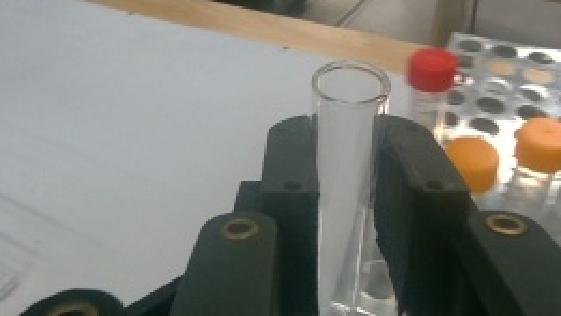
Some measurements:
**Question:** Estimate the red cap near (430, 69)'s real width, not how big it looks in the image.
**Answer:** From the image, the width of the red cap near (430, 69) is estimated at 0.7 inches.

